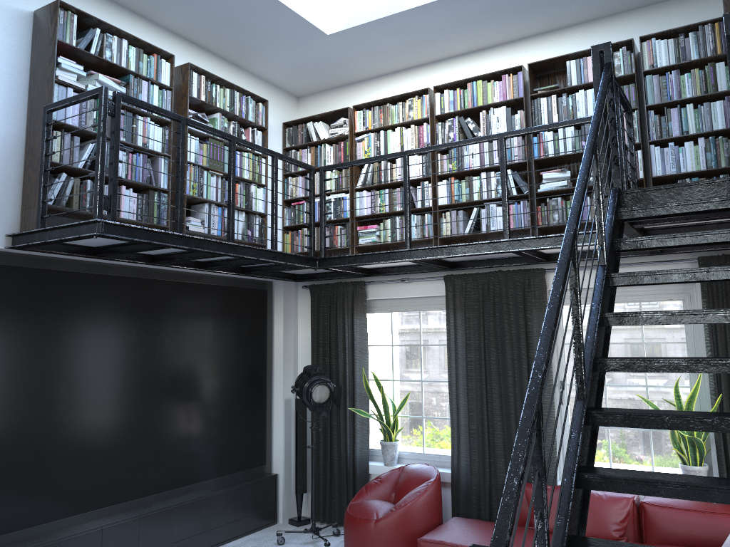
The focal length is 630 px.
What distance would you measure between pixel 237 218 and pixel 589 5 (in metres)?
3.54

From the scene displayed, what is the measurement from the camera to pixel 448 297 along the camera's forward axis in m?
5.82

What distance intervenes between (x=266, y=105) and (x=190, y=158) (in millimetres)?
1232

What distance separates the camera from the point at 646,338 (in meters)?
5.13

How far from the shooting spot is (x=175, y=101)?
539 centimetres

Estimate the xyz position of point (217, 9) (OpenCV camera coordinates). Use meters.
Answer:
(-1.23, -1.98, 5.24)

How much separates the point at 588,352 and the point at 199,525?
4.31 m

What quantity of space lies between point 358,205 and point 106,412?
2910mm

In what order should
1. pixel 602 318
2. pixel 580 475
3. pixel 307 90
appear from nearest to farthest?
pixel 580 475
pixel 602 318
pixel 307 90

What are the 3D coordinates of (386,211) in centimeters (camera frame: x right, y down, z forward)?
(20, -35, 608)

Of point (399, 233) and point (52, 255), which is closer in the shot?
point (52, 255)

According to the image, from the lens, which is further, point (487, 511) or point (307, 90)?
point (307, 90)

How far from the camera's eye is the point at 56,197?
4258 millimetres

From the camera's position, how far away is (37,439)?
14.3 ft

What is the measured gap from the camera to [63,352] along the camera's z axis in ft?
15.1

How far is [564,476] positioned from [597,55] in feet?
7.75

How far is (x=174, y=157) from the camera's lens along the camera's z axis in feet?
17.4

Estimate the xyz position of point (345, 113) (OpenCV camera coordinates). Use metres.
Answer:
(-0.20, -1.40, 6.59)

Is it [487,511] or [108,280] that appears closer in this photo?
[108,280]

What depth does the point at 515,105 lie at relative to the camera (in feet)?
18.5

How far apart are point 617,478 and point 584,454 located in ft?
0.65

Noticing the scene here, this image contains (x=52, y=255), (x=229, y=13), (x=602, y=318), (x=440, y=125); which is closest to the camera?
(x=602, y=318)

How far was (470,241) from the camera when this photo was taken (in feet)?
19.2
